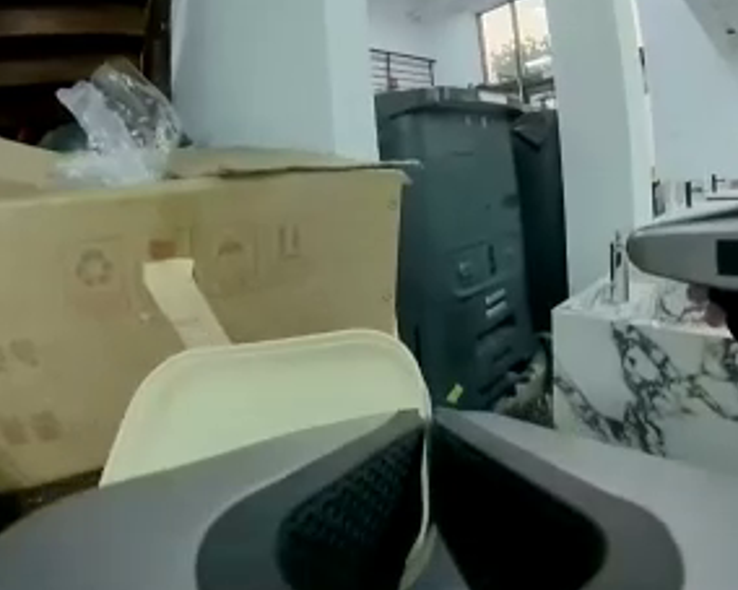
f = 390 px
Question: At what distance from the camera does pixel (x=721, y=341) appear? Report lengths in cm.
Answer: Its depth is about 50.1 centimetres.

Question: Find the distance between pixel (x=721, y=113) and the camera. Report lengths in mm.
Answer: Its depth is about 3534 millimetres.

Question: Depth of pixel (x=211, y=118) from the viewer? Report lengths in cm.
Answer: I'd estimate 134.2 centimetres.

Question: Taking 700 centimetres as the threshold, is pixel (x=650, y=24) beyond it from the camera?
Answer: No.

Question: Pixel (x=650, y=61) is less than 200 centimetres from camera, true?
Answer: No.

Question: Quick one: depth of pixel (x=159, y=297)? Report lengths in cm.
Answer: I'd estimate 25.6 centimetres.

